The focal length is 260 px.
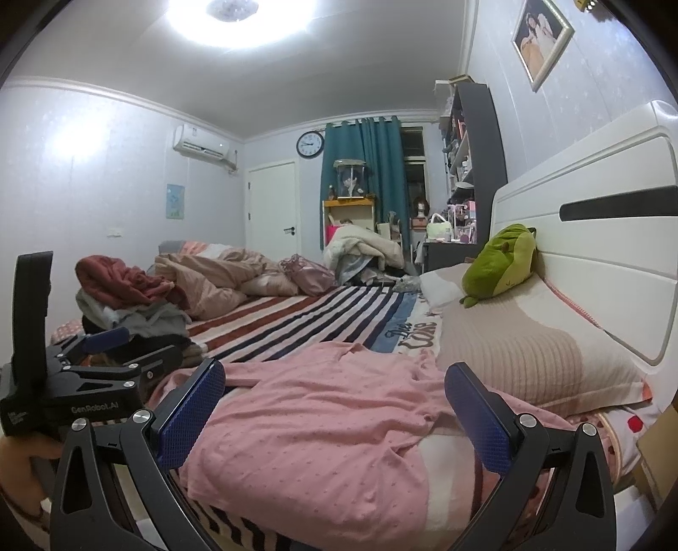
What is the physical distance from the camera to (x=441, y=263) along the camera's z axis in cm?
161.6

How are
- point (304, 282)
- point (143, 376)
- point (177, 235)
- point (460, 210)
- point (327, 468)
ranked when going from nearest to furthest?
1. point (143, 376)
2. point (327, 468)
3. point (304, 282)
4. point (460, 210)
5. point (177, 235)

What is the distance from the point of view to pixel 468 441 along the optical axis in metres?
0.294

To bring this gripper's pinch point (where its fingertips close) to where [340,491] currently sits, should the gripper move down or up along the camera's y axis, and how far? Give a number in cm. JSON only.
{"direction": "down", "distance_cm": 21.2}

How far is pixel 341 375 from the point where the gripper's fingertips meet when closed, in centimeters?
42.9

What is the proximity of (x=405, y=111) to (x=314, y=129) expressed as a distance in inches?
51.09

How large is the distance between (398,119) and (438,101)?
79.1 cm

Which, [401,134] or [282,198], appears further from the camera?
[282,198]

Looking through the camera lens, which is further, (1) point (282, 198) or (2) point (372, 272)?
(1) point (282, 198)

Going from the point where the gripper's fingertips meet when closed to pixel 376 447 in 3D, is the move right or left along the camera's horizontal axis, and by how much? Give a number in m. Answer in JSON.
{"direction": "right", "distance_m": 0.059}

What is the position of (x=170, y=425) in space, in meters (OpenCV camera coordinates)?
(-0.055, 0.045, 0.066)

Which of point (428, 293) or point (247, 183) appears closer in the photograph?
point (428, 293)

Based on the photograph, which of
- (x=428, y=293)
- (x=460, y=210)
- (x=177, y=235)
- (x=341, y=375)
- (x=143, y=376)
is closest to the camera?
(x=143, y=376)

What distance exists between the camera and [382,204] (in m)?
3.062

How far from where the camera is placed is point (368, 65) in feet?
6.216

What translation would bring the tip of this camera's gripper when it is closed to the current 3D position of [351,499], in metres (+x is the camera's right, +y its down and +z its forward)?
(0.020, 0.216, 0.111)

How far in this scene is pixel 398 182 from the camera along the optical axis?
2956 millimetres

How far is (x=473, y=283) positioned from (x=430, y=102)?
301.5 cm

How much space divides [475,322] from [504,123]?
1500mm

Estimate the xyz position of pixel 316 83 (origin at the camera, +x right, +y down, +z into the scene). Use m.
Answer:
(-0.189, -2.291, 2.249)

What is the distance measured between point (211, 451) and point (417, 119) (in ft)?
12.328

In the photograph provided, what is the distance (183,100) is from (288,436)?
3410mm

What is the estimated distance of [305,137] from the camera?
10.804 feet

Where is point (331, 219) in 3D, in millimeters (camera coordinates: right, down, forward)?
(-33, -888, 3253)

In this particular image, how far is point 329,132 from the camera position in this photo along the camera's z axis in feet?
10.202

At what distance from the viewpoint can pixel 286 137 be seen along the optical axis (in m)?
3.376

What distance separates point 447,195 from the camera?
2896 mm
